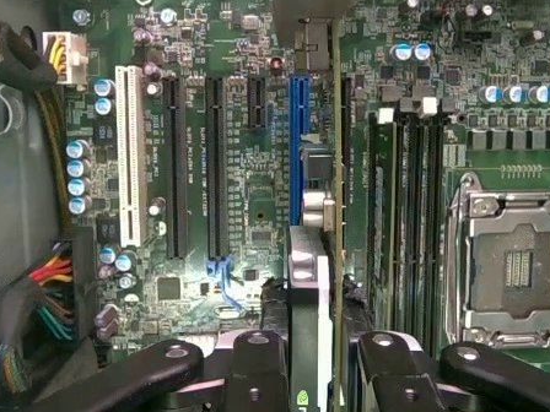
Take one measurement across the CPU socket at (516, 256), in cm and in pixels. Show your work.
Real size ~ 8.5 cm
Edge pixels: (513, 348), (519, 191)
Apparent size = sqrt((519 - 513)**2 + (348 - 191)**2) = 157 px
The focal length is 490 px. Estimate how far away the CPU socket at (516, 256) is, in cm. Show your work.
Distance from the camera = focal length * real size / apparent size = 490 * 8.5 / 157 = 26.5 cm
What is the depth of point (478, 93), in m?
0.244
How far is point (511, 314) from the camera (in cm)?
25.4
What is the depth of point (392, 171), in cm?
24.0
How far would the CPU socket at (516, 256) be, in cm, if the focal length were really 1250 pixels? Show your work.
Distance from the camera = focal length * real size / apparent size = 1250 * 8.5 / 157 = 67.7 cm
